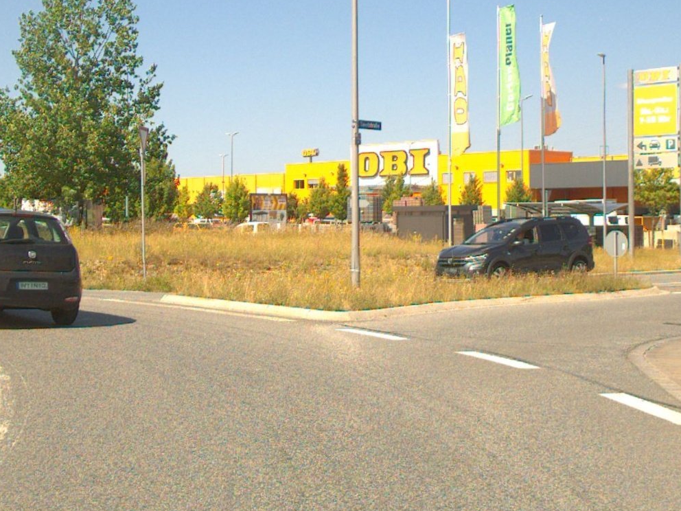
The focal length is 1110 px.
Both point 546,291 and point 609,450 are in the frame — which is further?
point 546,291

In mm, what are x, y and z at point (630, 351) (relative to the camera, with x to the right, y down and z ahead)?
(3224, 1011, 12553)

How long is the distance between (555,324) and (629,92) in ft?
96.3

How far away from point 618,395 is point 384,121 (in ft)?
38.9

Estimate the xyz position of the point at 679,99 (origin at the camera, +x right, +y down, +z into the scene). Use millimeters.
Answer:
(12930, -5667, 42465)

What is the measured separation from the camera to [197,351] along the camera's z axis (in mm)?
11794

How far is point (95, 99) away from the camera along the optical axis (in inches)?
1655

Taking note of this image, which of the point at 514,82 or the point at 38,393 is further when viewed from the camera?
the point at 514,82

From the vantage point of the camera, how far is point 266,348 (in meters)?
12.2

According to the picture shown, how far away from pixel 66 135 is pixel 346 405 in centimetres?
3269

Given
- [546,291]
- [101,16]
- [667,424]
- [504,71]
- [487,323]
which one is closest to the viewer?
[667,424]

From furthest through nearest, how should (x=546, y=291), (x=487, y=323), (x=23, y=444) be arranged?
(x=546, y=291), (x=487, y=323), (x=23, y=444)

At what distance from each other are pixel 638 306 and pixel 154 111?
78.8ft

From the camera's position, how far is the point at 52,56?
40.9 metres

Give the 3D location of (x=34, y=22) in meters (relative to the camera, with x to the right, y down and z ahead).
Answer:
(-11.48, -8.33, 40.83)

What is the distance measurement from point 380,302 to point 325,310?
1.36 metres

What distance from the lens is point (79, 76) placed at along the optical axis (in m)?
42.2

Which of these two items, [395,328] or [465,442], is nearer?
[465,442]

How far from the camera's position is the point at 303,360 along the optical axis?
1104 centimetres

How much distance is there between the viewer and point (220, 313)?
55.0 feet

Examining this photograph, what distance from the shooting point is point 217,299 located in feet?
61.6

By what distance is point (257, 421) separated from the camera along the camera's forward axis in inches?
318

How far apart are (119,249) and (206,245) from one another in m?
2.48
